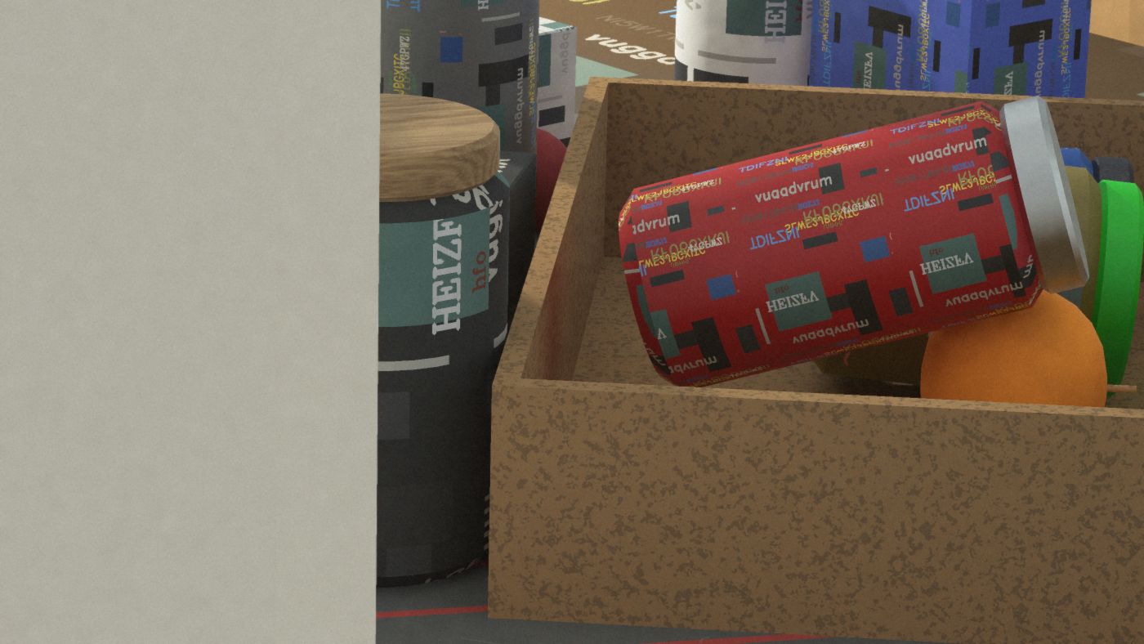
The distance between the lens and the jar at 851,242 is 116.7 cm.
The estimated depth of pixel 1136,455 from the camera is 108.6 cm.
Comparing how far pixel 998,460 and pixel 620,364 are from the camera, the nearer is pixel 998,460.
